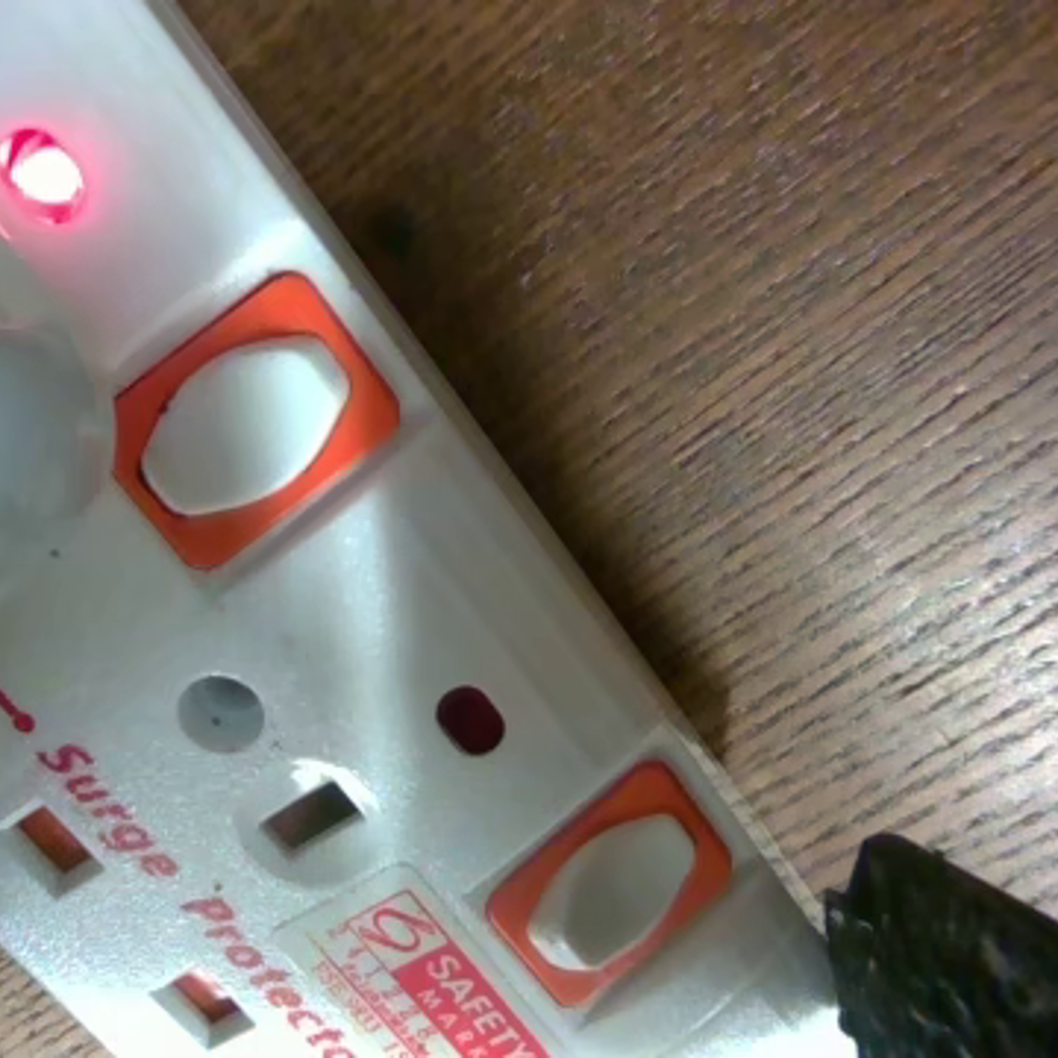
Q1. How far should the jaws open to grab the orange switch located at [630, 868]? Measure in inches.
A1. Roughly 0.8in.

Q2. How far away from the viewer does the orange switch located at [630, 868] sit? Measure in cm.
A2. Estimated at 8.8cm.

